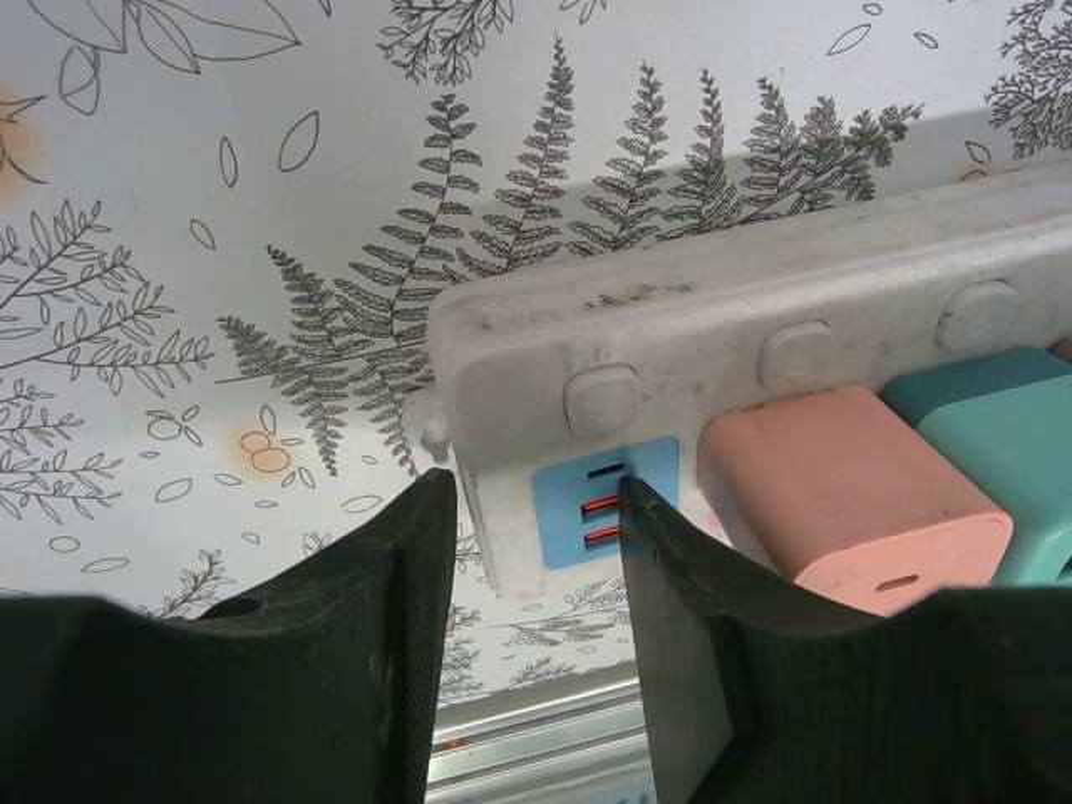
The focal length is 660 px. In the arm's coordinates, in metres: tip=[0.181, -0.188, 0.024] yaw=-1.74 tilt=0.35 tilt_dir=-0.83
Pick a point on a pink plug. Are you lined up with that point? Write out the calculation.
Pink plug: pixel (846, 493)
Where the gripper would land: (535, 486)
Gap right in the picture ≈ 0.051 m
Gap up in the picture ≈ 0.019 m
Picture right, in the arm's axes = (cos(yaw), sin(yaw)) = (cos(-1.74), sin(-1.74)) = (-0.168, -0.986)
Picture up, in the arm's axes = (-sin(yaw), cos(yaw)) = (0.986, -0.168)
Move = gap right × picture right + gap up × picture up = 0.051 × (-0.168, -0.986) + 0.019 × (0.986, -0.168) = (0.010, -0.053) m
New position = tip + move = (0.181, -0.188) + (0.010, -0.053) = (0.191, -0.241) m
Distance to move = √(0.010² + (-0.053)²) = 0.054 m
Lined up (within 0.02 m)? 0.054 ≥ 0.02, so no
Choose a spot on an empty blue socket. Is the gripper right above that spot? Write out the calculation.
Empty blue socket: pixel (590, 493)
Where the gripper would land: (535, 486)
Gap right in the picture ≈ 0.012 m
Gap up in the picture ≈ 0.002 m
Picture right, in the arm's axes = (cos(yaw), sin(yaw)) = (cos(-1.74), sin(-1.74)) = (-0.168, -0.986)
Picture up, in the arm's axes = (-sin(yaw), cos(yaw)) = (0.986, -0.168)
Move = gap right × picture right + gap up × picture up = 0.012 × (-0.168, -0.986) + 0.002 × (0.986, -0.168) = (0.000, -0.012) m
New position = tip + move = (0.181, -0.188) + (0.000, -0.012) = (0.181, -0.200) m
Distance to move = √(0.000² + (-0.012)²) = 0.012 m
Lined up (within 0.02 m)? 0.012 < 0.02, so yes
